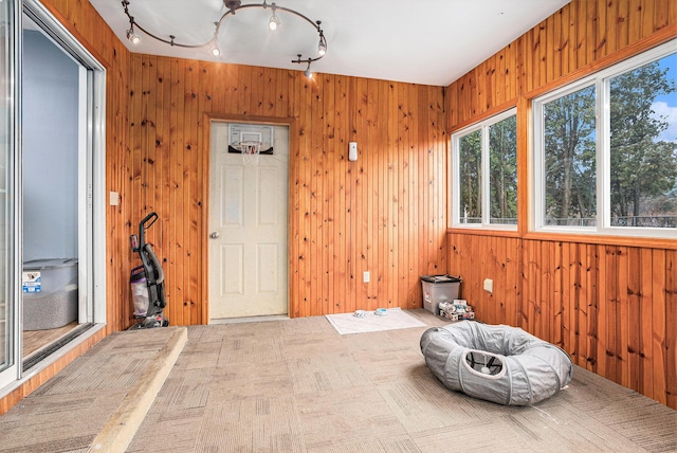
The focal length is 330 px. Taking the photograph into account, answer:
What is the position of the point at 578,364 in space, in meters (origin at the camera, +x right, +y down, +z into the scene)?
(1.80, 1.04, 2.47)

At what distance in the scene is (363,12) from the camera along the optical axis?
2.68 m

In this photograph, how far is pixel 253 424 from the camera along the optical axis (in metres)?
1.79

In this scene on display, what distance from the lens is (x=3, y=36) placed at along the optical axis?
1.78m

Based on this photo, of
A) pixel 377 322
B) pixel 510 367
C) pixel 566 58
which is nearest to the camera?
pixel 510 367

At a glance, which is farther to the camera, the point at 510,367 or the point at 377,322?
the point at 377,322

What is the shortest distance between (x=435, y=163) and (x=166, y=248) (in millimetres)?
3266

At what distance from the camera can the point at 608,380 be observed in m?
2.25

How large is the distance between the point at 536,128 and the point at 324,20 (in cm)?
211

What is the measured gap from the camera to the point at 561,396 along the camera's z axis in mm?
2055

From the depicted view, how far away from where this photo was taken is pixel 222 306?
11.9 feet

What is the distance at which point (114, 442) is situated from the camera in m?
1.50

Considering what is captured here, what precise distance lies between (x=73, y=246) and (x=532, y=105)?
4.21 meters

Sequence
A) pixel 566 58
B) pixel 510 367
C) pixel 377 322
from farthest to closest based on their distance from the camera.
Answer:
1. pixel 377 322
2. pixel 566 58
3. pixel 510 367

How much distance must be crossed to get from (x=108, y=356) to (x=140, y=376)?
1.62 ft

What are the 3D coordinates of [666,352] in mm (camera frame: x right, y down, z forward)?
(1941, 747, 1945)

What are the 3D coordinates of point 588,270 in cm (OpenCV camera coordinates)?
(182, 32, 240)

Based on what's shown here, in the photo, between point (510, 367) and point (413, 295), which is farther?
point (413, 295)

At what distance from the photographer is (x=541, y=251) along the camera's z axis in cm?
282

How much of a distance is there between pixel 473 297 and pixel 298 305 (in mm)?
1984

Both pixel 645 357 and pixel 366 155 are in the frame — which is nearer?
pixel 645 357

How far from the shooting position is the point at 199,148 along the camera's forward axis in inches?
137

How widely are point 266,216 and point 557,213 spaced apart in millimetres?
2836
